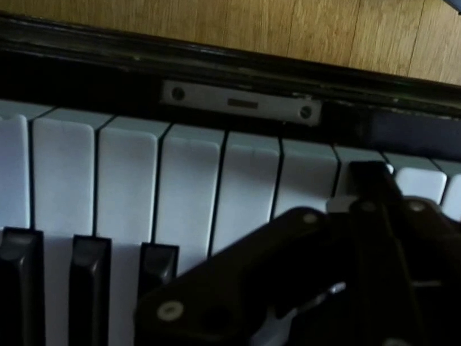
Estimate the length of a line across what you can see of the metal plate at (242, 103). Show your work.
Physical size ≈ 6.8 cm
Edge pixels: (163, 92), (320, 114)
Size in the image = sqrt((320 - 163)^2 + (114 - 92)^2) = 159 px
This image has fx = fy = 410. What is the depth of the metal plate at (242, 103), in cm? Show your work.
Depth = focal length * physical size / size in the image = 410 * 6.8 / 159 = 17.5 cm
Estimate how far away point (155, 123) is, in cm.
17.3
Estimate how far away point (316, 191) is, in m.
0.17
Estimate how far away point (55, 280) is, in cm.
17.5
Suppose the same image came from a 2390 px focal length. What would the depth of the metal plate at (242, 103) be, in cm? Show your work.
Depth = focal length * physical size / size in the image = 2390 * 6.8 / 159 = 102.2 cm
